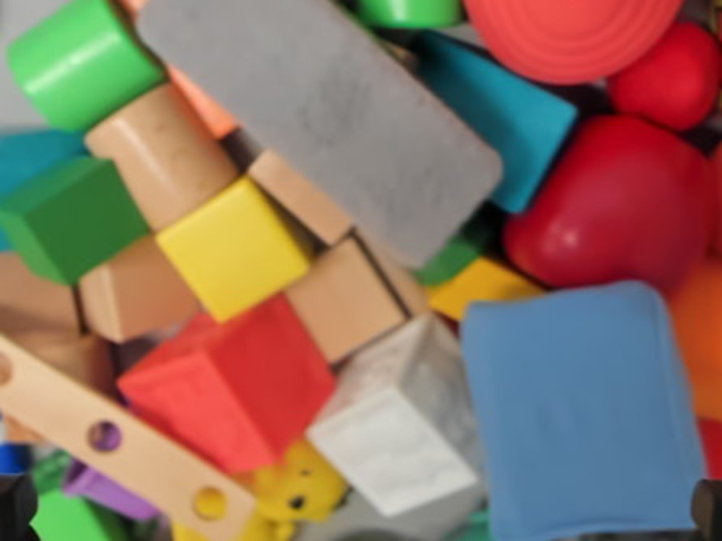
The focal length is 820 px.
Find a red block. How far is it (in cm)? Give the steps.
Pixel: (235, 387)
Endpoints: (172, 438), (308, 333)
Apparent span = sqrt((308 - 172)**2 + (438 - 333)**2) = 172 px
Physical span ~ 7.0 cm
Distance from the camera = focal length * physical span / apparent span = 820 * 7.0 / 172 = 33.4 cm
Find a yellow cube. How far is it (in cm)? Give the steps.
Pixel: (235, 250)
Endpoints: (188, 282), (283, 219)
Apparent span = sqrt((283 - 188)**2 + (282 - 219)**2) = 114 px
Physical span ~ 4.6 cm
Distance from the camera = focal length * physical span / apparent span = 820 * 4.6 / 114 = 33.1 cm
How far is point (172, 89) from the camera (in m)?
0.324
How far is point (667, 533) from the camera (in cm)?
35.7
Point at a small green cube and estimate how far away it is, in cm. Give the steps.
Pixel: (70, 217)
Endpoints: (18, 253), (123, 186)
Apparent span = sqrt((123 - 18)**2 + (253 - 186)**2) = 125 px
Physical span ~ 4.7 cm
Distance from the camera = focal length * physical span / apparent span = 820 * 4.7 / 125 = 30.8 cm
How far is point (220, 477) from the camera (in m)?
0.332
